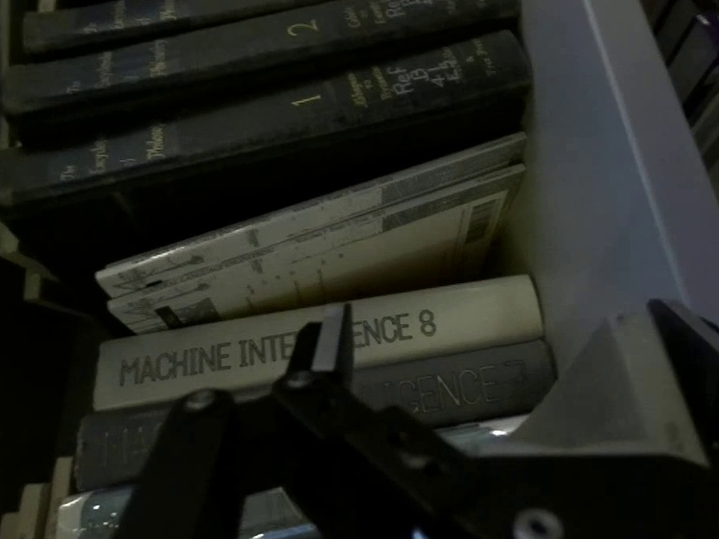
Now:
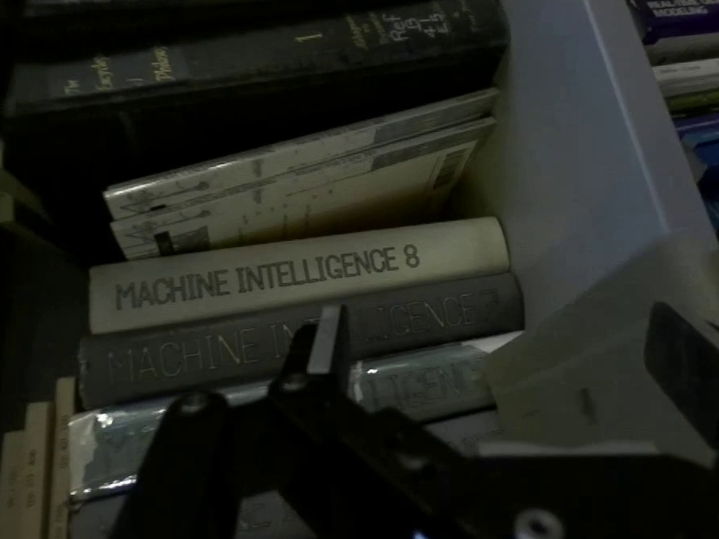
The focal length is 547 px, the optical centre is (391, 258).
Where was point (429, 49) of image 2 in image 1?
[436, 100]
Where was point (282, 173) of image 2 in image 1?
[282, 241]
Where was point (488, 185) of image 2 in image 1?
[522, 238]
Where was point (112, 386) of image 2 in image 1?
[105, 468]
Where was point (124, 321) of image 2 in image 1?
[125, 398]
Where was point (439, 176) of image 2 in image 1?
[470, 230]
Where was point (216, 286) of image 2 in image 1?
[217, 360]
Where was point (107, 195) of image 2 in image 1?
[99, 275]
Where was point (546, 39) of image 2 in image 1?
[561, 78]
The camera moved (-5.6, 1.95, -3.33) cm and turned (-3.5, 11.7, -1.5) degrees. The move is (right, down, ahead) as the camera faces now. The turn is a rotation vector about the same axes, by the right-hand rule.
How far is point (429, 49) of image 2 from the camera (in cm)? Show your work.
Same point in image 1: (436, 100)
Lens distortion: small
With the camera's turn undone = (436, 100) rotated by (3.5, -11.7, 1.5) degrees = (328, 62)
Shift in x = 328 - 429 = -101 px
Pixels from centre = 328 - 391 = -63 px
Depth = (focal length · move right - pixels from centre · move ahead) / shift = (547 · (-5.6) - (-63) · (-3.33)) / (-101) = (-3063.2 - 209.79) / (-101) = -3272.99 / (-101) = 32.4 cm
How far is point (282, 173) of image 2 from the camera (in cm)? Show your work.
Same point in image 1: (282, 241)
Lens distortion: small
With the camera's turn undone = (282, 241) rotated by (3.5, -11.7, 1.5) degrees = (159, 201)
Shift in x = 159 - 282 = -123 px
Pixels from centre = 159 - 391 = -232 px
Depth = (focal length · move right - pixels from centre · move ahead) / shift = (547 · (-5.6) - (-232) · (-3.33)) / (-123) = (-3063.2 - 772.56) / (-123) = -3835.76 / (-123) = 31.2 cm
